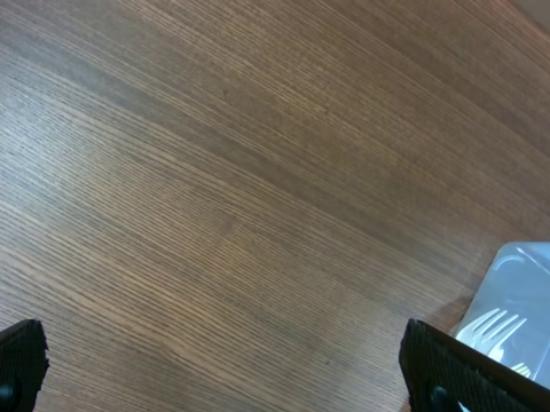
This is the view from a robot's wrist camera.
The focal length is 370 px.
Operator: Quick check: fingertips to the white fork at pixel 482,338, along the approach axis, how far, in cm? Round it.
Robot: 15 cm ahead.
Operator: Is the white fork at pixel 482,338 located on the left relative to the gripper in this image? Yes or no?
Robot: No.
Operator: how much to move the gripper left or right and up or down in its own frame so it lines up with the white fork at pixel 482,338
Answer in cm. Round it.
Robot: Shift 20 cm to the right and 15 cm down.
